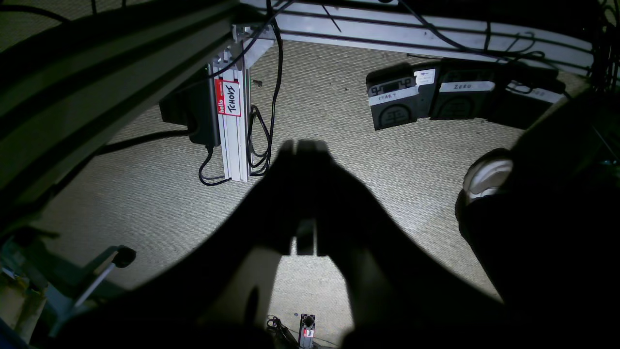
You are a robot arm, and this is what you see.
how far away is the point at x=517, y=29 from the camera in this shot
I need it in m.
0.437 m.

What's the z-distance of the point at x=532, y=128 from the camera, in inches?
22.9 in.

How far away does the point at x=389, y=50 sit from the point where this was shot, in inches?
18.1 in.

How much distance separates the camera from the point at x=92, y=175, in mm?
804 mm.

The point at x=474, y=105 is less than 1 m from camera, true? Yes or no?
Yes.

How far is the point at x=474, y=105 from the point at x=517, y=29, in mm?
146 mm.

